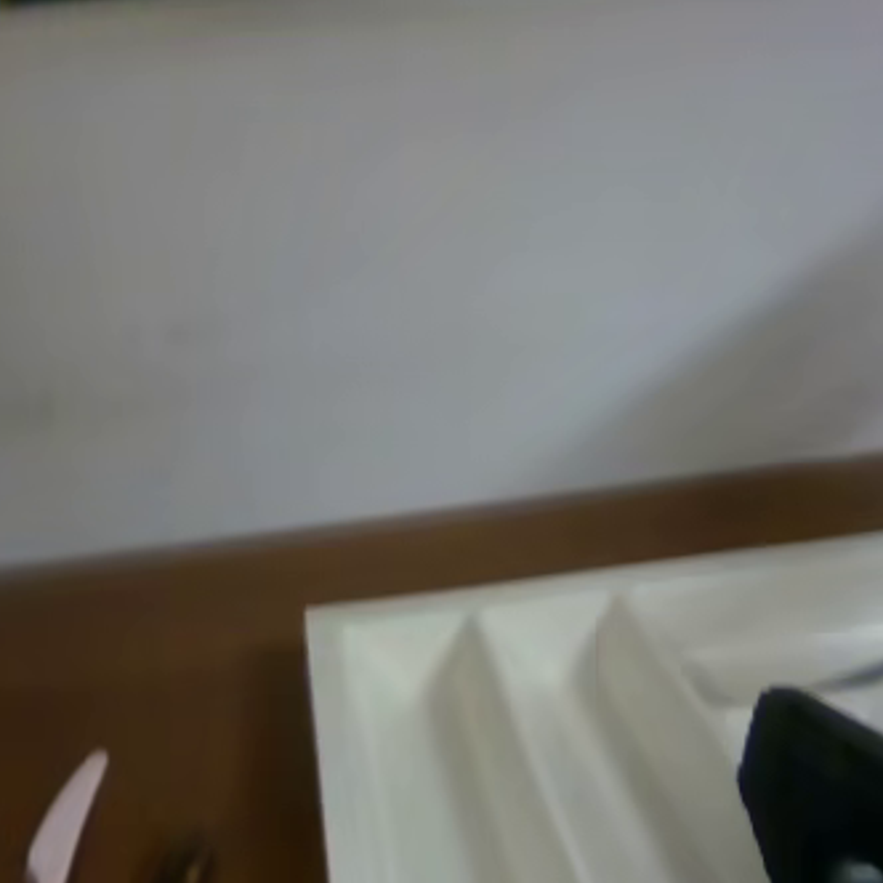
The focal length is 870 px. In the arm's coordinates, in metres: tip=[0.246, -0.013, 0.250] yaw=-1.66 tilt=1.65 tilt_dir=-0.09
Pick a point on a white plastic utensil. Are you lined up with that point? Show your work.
White plastic utensil: pixel (59, 831)
Spot straight below the gripper: below the image
Gap right in the image ≈ -0.163 m
Gap up in the image ≈ 0.241 m
Image right, in the arm's axes = (cos(yaw), sin(yaw)) = (cos(-1.66), sin(-1.66)) = (-0.089, -0.996)
Image up, in the arm's axes = (-sin(yaw), cos(yaw)) = (0.996, -0.089)
Move = gap right × image right + gap up × image up = -0.163 × (-0.089, -0.996) + 0.241 × (0.996, -0.089) = (0.255, 0.141) m
Goal = tip + move = (0.246, -0.013) + (0.255, 0.141) = (0.501, 0.128) m
Length of the move = √(0.255² + 0.141²) = 0.291 m
Lined up (within 0.02 m)? 0.291 ≥ 0.02, so no
